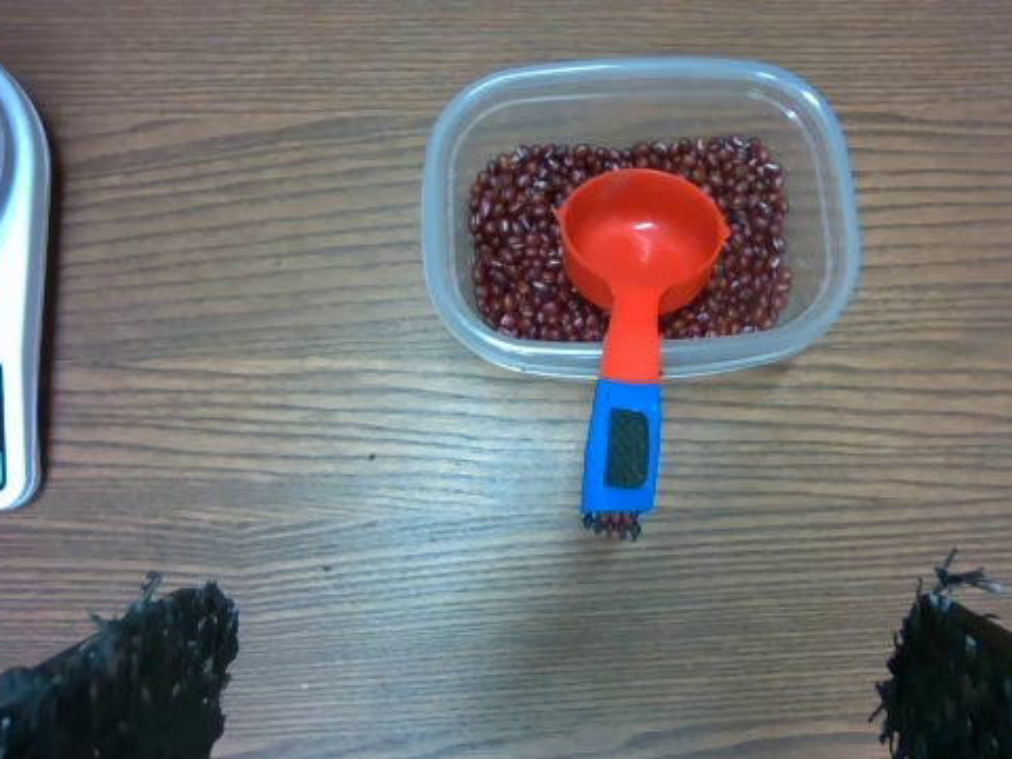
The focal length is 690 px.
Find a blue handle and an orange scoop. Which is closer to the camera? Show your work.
Blue handle: pixel (623, 433), depth ≈ 21.6 cm
Orange scoop: pixel (646, 232), depth ≈ 29.5 cm
Compare the depths: 21.6 < 29.5
Answer: blue handle
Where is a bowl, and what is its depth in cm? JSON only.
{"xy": [623, 102], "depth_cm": 26.8}
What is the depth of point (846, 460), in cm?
31.0
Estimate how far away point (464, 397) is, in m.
0.310
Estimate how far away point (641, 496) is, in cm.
21.0
